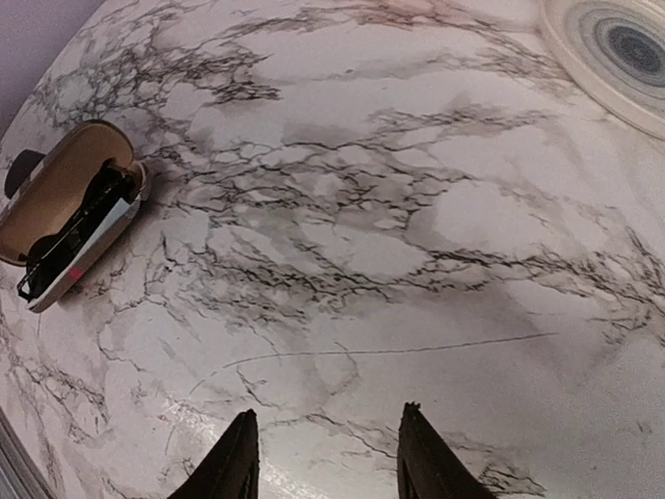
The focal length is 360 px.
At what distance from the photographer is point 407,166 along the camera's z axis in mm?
209

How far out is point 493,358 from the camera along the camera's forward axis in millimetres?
163

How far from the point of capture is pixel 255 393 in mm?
188

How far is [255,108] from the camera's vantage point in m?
0.258

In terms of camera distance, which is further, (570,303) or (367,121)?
(367,121)

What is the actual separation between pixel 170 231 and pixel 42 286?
0.415ft

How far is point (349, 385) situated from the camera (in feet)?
0.582

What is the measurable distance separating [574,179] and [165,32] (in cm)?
43.8

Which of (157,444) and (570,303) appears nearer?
(570,303)

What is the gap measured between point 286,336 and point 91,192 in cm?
18.9

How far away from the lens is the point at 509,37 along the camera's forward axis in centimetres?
22.3

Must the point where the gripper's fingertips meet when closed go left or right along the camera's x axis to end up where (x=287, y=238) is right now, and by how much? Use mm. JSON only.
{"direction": "left", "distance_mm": 23}

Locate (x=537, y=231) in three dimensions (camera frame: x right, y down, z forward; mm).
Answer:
(119, -9, 176)

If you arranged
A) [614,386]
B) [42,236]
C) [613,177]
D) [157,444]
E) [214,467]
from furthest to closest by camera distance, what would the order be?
1. [42,236]
2. [157,444]
3. [613,177]
4. [614,386]
5. [214,467]

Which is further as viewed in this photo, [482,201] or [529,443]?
[482,201]

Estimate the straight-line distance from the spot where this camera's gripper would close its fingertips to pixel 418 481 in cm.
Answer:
3.0

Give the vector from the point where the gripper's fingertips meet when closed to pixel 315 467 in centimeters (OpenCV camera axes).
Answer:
(-0.6, 6.5, 7.3)

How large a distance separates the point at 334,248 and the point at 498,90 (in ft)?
0.516

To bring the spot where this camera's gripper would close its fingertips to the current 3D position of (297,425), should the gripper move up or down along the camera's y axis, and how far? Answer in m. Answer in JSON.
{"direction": "down", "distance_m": 0.044}

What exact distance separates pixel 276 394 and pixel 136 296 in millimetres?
126

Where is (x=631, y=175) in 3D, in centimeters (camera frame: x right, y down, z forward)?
(19.7, -4.6, 16.8)

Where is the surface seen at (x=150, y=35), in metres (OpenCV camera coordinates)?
(-0.218, -0.264, 0.359)

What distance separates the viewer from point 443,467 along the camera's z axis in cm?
6.3

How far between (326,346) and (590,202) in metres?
0.177

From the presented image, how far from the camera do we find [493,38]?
22.7 centimetres

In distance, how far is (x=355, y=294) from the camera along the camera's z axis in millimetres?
192

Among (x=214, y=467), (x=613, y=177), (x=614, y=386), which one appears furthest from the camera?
(x=613, y=177)
